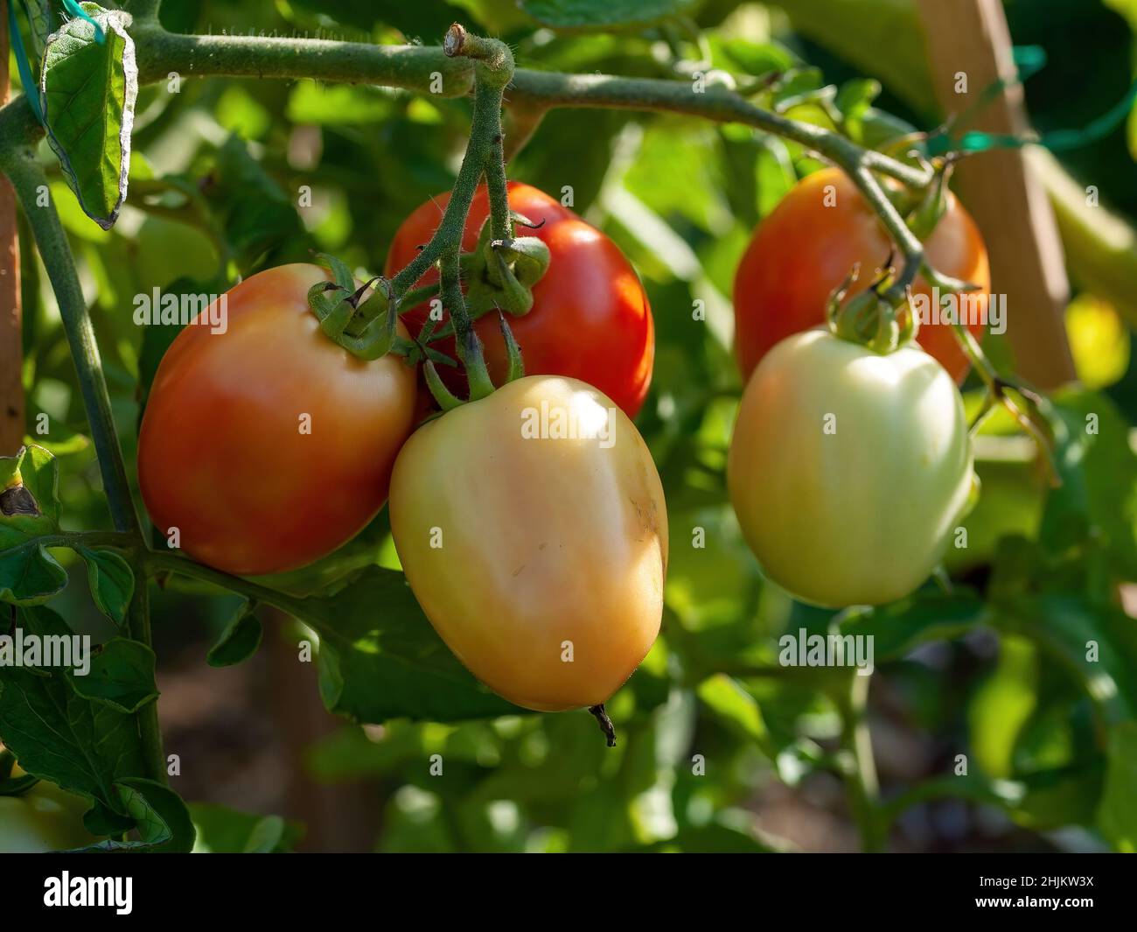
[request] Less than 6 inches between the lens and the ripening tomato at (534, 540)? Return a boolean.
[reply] False
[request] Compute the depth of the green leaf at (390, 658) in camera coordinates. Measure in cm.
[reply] I'd estimate 41.8 centimeters.
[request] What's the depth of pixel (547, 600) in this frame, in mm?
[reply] About 354 millimeters from the camera.
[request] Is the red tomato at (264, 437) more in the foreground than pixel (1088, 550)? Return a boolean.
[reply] True
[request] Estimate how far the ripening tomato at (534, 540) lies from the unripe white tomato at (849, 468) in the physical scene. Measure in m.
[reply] That's roughly 0.076 meters.
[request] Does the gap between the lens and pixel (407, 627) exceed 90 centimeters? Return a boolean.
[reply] False
